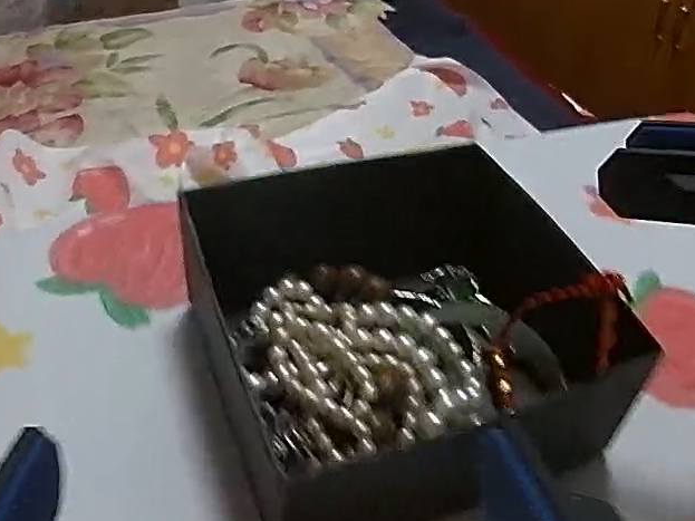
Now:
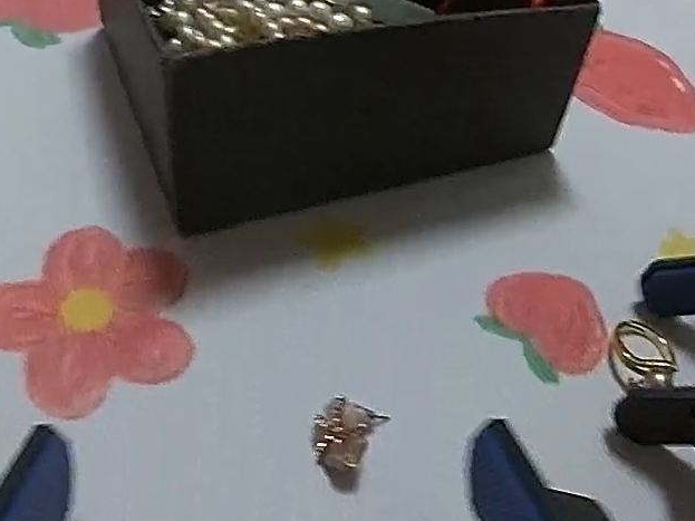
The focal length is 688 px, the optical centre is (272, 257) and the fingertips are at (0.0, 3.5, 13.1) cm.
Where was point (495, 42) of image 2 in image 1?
[564, 403]
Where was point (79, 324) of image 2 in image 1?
out of view
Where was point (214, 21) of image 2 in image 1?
[304, 353]
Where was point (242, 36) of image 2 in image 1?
[335, 384]
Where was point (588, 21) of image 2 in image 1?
[650, 374]
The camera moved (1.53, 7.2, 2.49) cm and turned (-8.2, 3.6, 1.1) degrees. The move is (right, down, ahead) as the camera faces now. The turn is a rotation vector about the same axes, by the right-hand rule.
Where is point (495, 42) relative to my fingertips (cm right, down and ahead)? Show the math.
Match in image 1: (564, 403)
Lens distortion: too large to triangulate
Estimated depth ≈ 16.9 cm
Right of the camera ≈ 5.9 cm
Down from the camera ≈ -5.7 cm
From the fingertips = (right, down, depth) - fingertips = (5.9, -5.7, 16.9) - (0.0, 3.5, 13.1) = (5.9, -9.2, 3.8) cm
Is that point where the fingertips would close? no
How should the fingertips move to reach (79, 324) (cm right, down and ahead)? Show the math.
Match in image 1: out of view, so can't triangulate
Estimated depth ≈ 16.4 cm
Right of the camera = (x - centre x) · depth / focal length = (79 - 272) · 16.4 / 688 = -4.6 cm
Down from the camera = (y - centre y) · depth / focal length = (324 - 257) · 16.4 / 688 = 1.6 cm
From the fingertips = (right, down, depth) - fingertips = (-4.6, 1.6, 16.4) - (0.0, 3.5, 13.1) = (-4.6, -1.9, 3.3) cm
Is that point where the fingertips would close? no
